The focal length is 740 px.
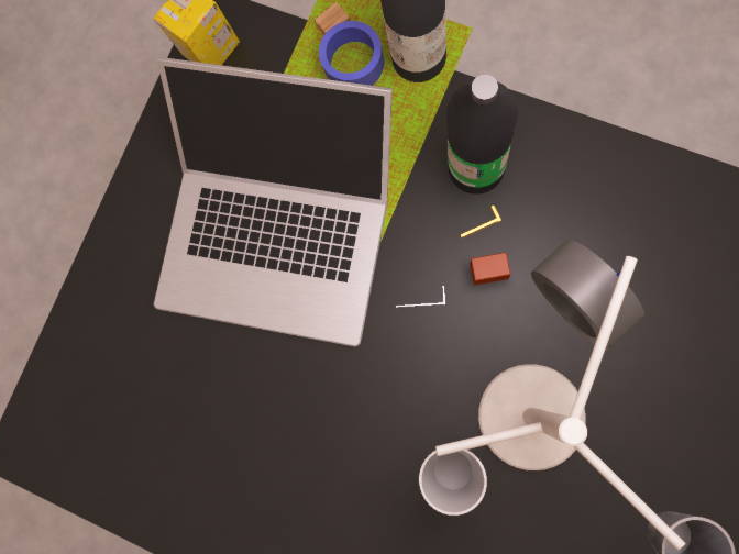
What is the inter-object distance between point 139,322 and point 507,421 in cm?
59.5

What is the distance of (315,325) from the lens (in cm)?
113.2

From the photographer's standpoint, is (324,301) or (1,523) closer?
(324,301)

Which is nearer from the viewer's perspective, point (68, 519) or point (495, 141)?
point (495, 141)

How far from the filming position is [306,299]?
114.0 centimetres

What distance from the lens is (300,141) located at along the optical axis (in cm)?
109.1

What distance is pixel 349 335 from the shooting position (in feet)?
3.687

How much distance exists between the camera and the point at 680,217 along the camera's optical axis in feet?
3.632

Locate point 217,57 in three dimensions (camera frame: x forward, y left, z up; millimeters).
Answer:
(1202, 249, 358)

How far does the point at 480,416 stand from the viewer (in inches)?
42.69

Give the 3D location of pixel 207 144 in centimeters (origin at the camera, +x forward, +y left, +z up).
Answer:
(113.6, 25.1, 20.5)

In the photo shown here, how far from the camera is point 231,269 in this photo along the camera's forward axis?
116.0 centimetres

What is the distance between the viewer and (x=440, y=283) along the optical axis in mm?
1133

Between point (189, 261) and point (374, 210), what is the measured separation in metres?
0.305

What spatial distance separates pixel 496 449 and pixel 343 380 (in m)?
0.248

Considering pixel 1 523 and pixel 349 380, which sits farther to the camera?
pixel 1 523

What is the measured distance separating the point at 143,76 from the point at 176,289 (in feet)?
4.073
